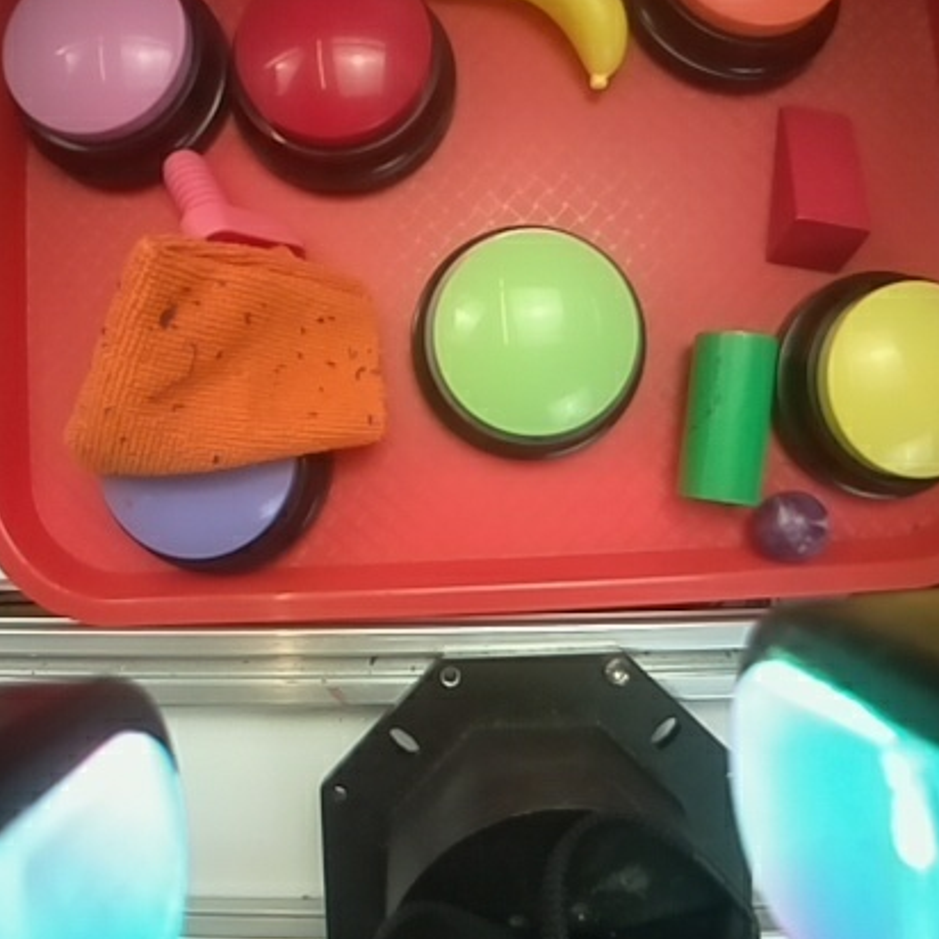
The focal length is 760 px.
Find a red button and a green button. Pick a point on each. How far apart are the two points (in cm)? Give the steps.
Red button: pixel (338, 51), depth: about 25.6 cm
Green button: pixel (532, 336), depth: about 26.6 cm
Difference across the image: about 11.9 cm
Depth difference = 26.6 - 25.6 = 1.0 cm
Straight-line distance = sqrt(difference across the image^2 + depth difference^2) = sqrt(11.9^2 + 1.0^2) = 11.9 cm
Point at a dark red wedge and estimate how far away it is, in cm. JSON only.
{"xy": [821, 188], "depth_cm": 27.3}
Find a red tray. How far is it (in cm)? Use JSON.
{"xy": [461, 573], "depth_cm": 28.7}
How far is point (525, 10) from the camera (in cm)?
29.1
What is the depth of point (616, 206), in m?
0.291
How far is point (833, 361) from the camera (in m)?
0.258
